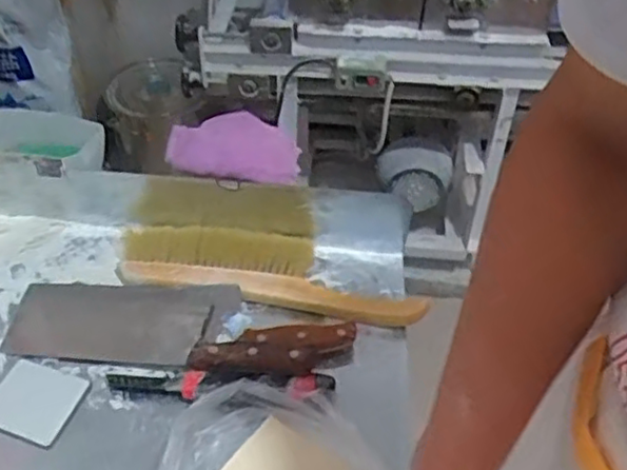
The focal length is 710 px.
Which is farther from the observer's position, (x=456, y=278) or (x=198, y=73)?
(x=456, y=278)

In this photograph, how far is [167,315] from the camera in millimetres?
751

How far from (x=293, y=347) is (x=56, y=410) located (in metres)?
0.240

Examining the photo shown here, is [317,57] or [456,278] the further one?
[456,278]

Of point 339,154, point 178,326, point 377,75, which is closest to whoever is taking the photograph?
point 178,326

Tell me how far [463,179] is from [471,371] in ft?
5.311

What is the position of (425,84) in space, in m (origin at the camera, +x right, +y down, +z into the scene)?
(0.250, -0.338, 1.624)

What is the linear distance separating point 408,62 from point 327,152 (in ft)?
2.590

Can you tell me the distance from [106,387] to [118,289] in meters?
0.118

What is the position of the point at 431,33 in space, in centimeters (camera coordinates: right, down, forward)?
(25.3, -43.6, 155.6)

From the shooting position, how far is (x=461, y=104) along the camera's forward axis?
1674 mm

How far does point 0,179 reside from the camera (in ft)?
2.847

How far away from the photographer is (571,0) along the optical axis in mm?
374

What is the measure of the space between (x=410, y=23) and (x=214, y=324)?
1008 mm

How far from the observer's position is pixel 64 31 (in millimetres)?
1966

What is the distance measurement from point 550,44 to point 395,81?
0.332 m

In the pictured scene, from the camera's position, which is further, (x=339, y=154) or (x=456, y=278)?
(x=339, y=154)

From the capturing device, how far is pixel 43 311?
2.508 ft

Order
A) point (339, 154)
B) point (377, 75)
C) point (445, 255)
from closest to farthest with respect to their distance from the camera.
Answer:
point (377, 75) → point (445, 255) → point (339, 154)

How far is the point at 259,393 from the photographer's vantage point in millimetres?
664

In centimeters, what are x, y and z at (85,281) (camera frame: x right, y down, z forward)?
(-25.8, 5.3, 79.1)

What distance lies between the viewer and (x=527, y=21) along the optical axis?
1526 millimetres

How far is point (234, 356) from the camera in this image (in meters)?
0.700
